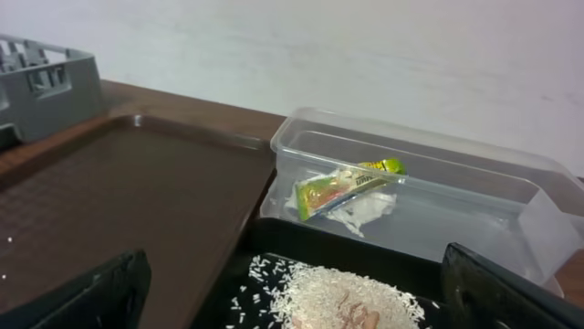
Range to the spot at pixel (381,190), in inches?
13.2 in

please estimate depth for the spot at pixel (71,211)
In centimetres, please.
32.4 cm

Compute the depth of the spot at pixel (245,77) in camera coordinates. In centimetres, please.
60.5 cm

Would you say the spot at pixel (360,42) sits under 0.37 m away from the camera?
no

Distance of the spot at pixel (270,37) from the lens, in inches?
21.9 in

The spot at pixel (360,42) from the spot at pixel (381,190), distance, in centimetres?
30.9 cm

